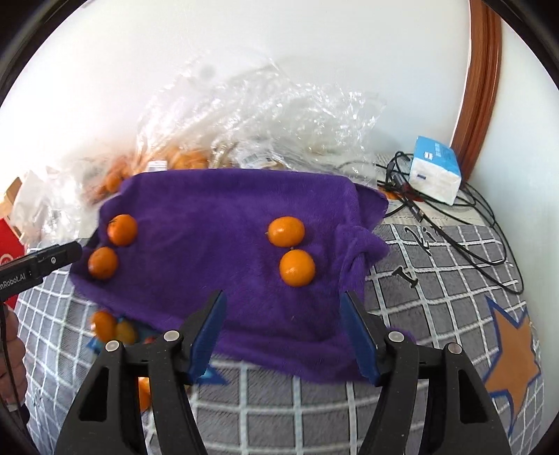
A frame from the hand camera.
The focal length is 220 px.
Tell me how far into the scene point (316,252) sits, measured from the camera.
219 mm.
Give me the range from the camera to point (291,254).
That's 190 mm.
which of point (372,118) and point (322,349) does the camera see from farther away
Probably point (372,118).
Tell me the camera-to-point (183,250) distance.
Around 225 mm.
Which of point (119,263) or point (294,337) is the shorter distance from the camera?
That would be point (294,337).
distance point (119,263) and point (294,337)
roughly 224 mm
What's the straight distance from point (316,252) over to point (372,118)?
My estimate is 244 mm.
